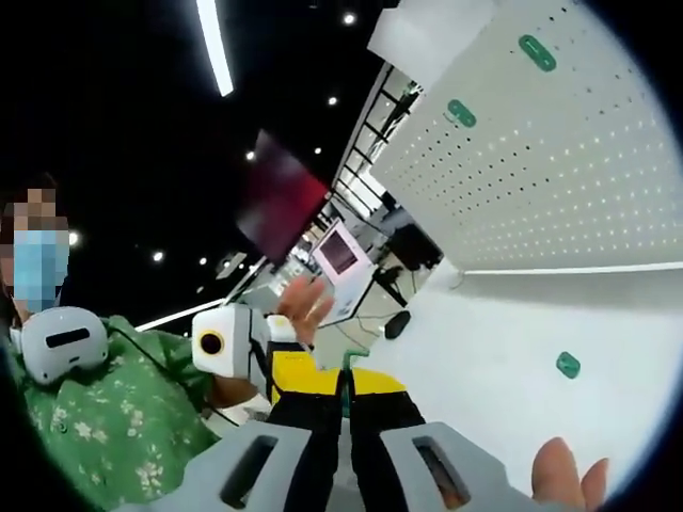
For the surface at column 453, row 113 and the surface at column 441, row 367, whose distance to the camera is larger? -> surface at column 441, row 367
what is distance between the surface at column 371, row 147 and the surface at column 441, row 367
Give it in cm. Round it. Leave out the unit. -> 510
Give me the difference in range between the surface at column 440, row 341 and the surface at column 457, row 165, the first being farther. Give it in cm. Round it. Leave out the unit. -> 13
